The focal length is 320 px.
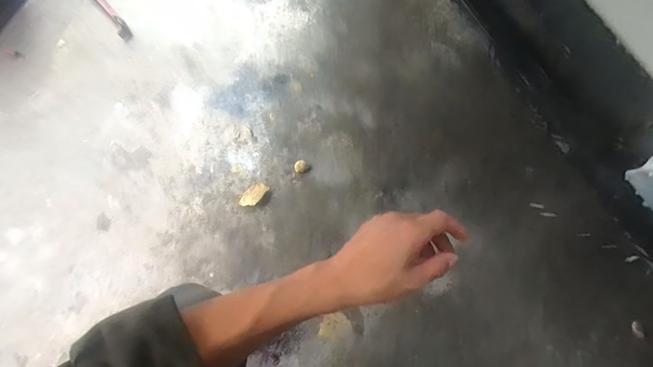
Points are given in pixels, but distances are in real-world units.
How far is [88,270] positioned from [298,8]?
0.77 m

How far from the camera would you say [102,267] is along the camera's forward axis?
65.2cm

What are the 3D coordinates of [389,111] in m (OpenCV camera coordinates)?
(0.149, -0.173, 0.757)

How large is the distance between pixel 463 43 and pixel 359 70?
0.27m

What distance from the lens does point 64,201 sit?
0.71 m

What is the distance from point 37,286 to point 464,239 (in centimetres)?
86.6

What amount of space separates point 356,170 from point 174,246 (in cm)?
42.4

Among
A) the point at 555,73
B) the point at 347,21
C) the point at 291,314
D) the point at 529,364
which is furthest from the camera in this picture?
the point at 347,21

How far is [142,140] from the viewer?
2.371ft

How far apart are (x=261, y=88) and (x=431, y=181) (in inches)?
17.86

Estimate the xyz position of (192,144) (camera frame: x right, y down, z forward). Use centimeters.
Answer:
(-30.8, -8.9, 72.8)

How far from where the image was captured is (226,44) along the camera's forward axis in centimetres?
76.2

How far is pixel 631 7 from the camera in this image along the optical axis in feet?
1.03

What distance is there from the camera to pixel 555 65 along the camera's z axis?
396mm

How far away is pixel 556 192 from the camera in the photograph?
68.0 cm

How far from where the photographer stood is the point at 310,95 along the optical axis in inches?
29.63

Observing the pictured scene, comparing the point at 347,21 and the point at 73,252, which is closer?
the point at 73,252

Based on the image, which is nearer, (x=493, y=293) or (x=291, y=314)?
(x=291, y=314)

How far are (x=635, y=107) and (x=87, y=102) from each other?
965mm

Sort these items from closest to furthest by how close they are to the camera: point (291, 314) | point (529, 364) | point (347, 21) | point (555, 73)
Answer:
point (291, 314)
point (555, 73)
point (529, 364)
point (347, 21)

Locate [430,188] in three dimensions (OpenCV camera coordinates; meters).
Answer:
(0.234, 0.011, 0.715)

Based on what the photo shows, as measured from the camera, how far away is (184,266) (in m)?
0.66
